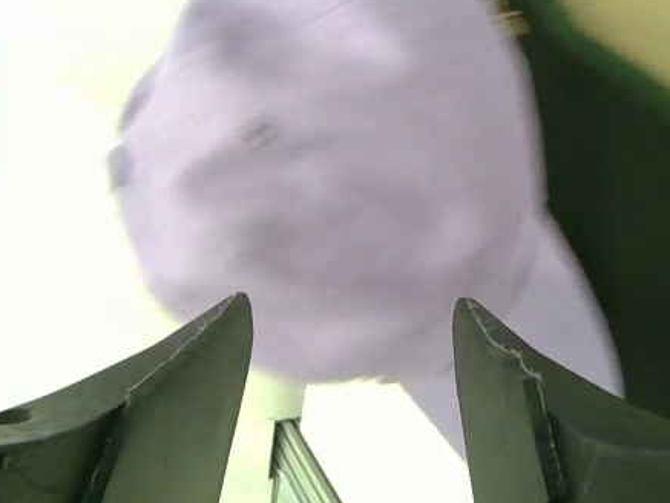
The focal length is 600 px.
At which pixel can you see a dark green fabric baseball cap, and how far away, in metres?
(638,221), 0.210 metres

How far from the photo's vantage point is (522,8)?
21.9cm

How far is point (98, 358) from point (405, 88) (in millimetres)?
661

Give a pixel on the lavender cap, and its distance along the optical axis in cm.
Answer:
[330, 160], 18.5 cm

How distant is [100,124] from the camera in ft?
2.126

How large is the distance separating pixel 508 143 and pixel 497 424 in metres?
0.119

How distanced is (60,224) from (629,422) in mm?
687

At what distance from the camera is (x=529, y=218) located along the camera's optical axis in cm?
19.9

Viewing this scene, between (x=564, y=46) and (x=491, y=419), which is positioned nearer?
(x=491, y=419)

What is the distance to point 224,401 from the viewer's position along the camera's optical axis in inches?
5.00

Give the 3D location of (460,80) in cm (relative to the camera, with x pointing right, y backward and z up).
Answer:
(4.0, -18.6, 5.4)

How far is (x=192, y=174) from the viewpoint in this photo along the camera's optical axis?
187 millimetres

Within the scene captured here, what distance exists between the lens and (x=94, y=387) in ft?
0.304

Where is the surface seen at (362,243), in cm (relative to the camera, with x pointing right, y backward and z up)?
(0.9, -19.1, 0.3)

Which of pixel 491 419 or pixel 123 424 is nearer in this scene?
pixel 123 424

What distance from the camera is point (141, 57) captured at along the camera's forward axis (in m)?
0.639

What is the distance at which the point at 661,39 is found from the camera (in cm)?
24.0

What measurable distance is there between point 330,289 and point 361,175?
0.038 metres

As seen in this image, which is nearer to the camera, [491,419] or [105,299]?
[491,419]
